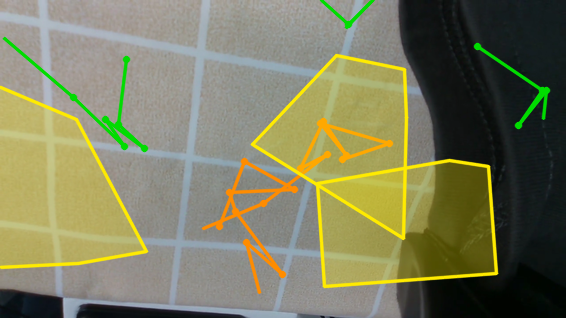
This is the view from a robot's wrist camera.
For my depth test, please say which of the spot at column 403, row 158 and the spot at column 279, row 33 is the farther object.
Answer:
The spot at column 403, row 158.
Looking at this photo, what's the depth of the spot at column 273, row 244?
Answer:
178 mm.
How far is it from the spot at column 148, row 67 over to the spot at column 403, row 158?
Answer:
104 mm.
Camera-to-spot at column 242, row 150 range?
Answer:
155 mm.
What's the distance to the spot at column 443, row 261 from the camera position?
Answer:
99 mm.
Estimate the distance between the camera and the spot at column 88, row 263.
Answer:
173 mm.
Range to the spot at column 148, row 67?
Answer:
138 mm.
